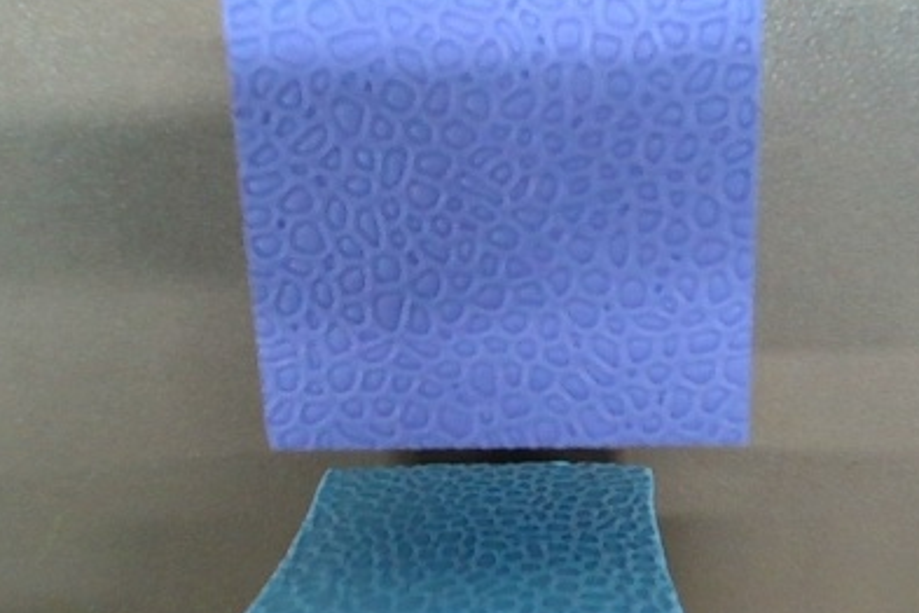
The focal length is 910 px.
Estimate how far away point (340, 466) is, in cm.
18.0
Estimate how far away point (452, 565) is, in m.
0.134
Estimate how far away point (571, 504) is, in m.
0.153
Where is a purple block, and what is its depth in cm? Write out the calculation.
Position in the image: (496, 132)
Edges: (242, 198), (754, 186)
Size in the image = sqrt((754 - 242)^2 + (198 - 186)^2) = 512 px
Real size ≈ 5.9 cm
Depth = focal length * real size / size in the image = 910 * 5.9 / 512 = 10.5 cm
